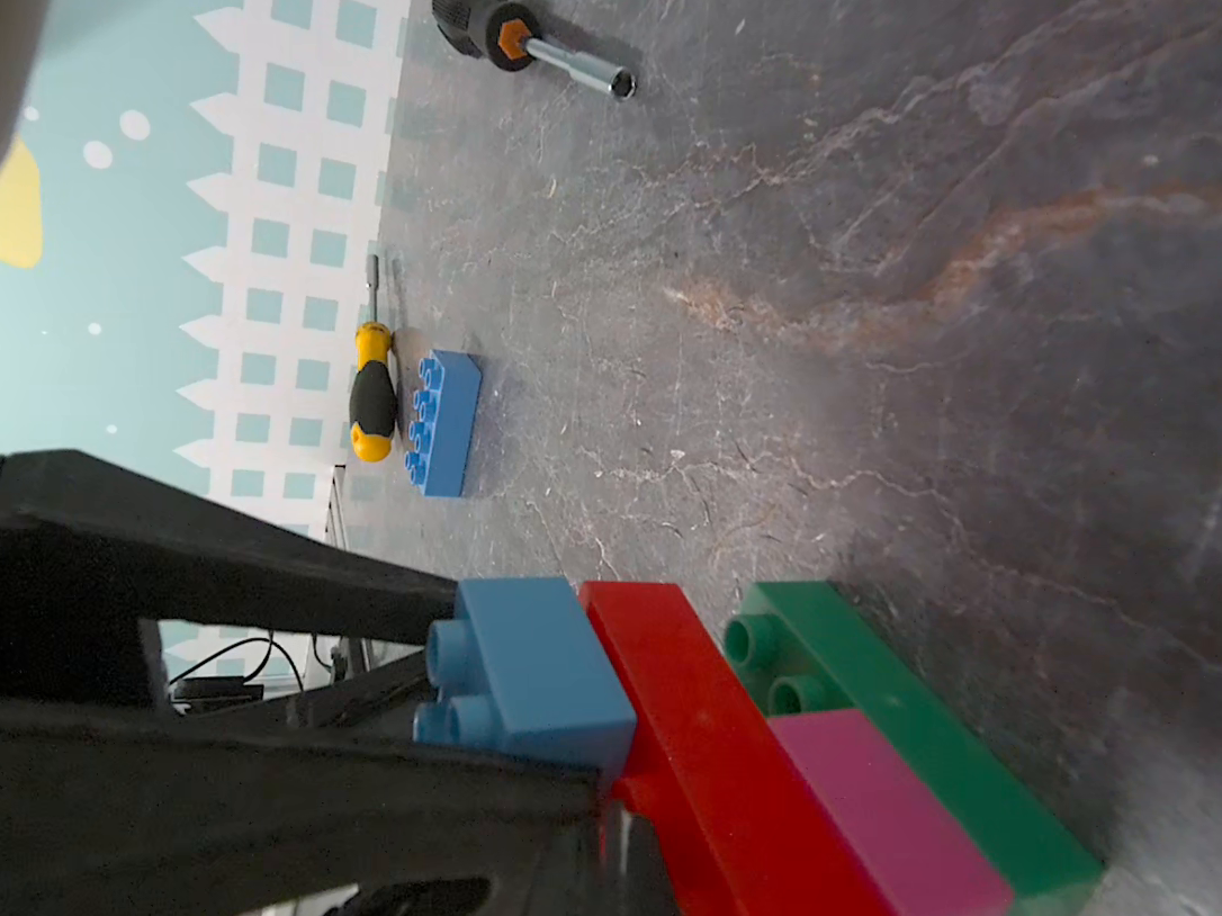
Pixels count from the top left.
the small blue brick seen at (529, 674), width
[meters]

0.030 m

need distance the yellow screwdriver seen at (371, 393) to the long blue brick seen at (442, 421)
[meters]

0.181 m

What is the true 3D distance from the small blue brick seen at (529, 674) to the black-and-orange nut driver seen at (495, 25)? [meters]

0.293 m

